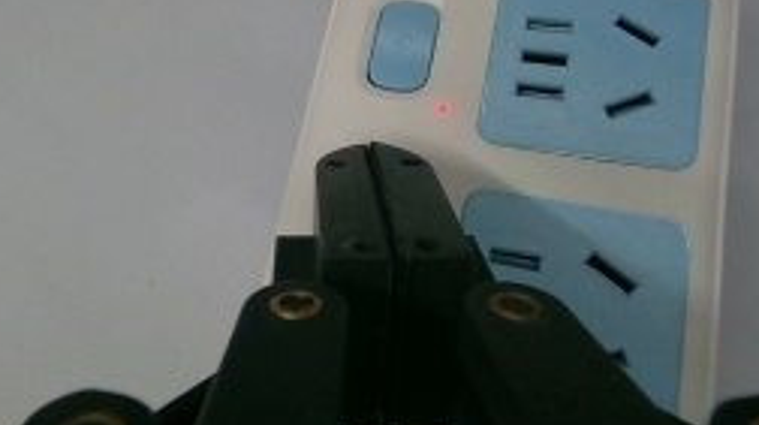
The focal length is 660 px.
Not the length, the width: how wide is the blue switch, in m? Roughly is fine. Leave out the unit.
0.01

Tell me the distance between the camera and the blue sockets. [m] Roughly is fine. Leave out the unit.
0.11

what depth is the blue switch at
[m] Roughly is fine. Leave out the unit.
0.12

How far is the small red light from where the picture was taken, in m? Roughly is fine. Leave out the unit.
0.11

